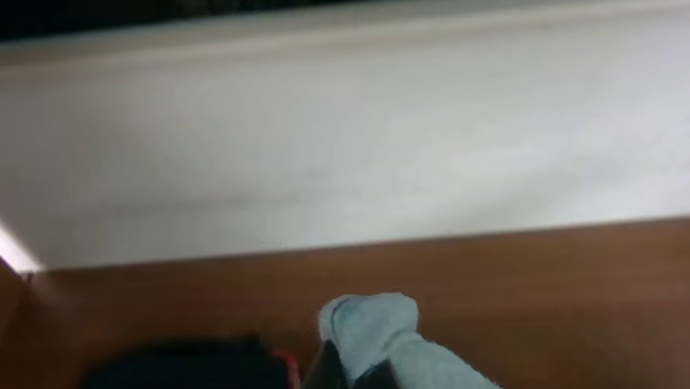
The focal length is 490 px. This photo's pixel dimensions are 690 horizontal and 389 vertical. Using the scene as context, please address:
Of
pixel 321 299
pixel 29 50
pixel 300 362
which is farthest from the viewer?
pixel 321 299

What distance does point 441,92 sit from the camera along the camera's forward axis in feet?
1.96

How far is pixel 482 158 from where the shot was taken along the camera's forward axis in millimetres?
681

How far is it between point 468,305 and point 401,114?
30.0 centimetres

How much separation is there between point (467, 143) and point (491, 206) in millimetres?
144

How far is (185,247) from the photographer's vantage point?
0.81m

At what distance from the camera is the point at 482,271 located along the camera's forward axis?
2.460 feet

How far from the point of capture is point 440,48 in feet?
1.81

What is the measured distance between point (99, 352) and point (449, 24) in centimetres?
66.1

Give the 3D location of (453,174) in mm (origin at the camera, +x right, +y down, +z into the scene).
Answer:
(158, -28, 702)

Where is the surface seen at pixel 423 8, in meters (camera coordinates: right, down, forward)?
(0.087, -0.204, 0.531)

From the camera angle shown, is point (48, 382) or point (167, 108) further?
point (48, 382)

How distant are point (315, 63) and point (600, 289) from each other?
522 millimetres

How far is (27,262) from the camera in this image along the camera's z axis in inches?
32.41

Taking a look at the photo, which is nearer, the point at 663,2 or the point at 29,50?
the point at 663,2

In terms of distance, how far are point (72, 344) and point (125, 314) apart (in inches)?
3.21

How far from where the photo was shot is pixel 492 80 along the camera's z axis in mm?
586

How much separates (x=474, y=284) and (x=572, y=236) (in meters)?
0.19

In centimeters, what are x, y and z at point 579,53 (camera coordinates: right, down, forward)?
(27.5, -16.5, 56.1)

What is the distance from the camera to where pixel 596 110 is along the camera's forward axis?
0.62 m

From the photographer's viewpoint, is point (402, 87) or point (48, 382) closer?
point (402, 87)

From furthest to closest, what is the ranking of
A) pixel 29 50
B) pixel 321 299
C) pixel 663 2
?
pixel 321 299 > pixel 29 50 > pixel 663 2

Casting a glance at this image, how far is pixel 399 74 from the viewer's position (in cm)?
57.6
